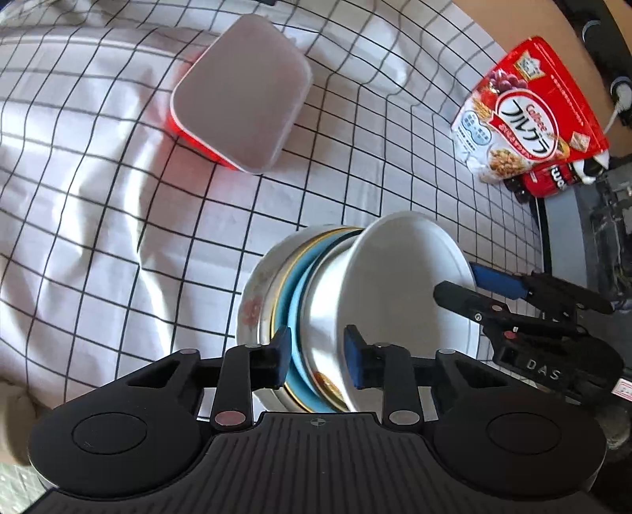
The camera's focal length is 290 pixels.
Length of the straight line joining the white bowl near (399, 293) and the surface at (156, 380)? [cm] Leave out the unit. 14.5
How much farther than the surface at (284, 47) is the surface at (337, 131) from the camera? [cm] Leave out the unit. 7.3
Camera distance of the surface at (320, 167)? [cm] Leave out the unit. 32.1
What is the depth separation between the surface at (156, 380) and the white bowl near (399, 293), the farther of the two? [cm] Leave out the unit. 10.5
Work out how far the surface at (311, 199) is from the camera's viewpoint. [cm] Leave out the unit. 30.9
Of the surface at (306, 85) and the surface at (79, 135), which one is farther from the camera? surface at (306, 85)
